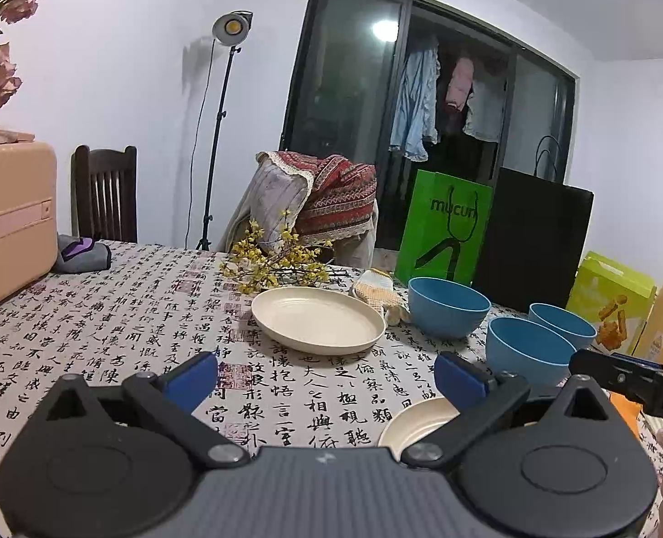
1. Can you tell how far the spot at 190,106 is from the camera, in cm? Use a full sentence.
Judging by eye, the spot at 190,106 is 166 cm from the camera.
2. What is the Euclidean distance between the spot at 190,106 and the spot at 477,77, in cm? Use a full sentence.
The segment joining the spot at 190,106 and the spot at 477,77 has a length of 259 cm.
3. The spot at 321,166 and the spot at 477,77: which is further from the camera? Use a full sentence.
Comparing the spot at 321,166 with the spot at 477,77, the object at greater depth is the spot at 477,77.
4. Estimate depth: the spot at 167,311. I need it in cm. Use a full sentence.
From the viewpoint of this photo, the spot at 167,311 is 47 cm away.
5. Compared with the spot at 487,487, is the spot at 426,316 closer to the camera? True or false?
false
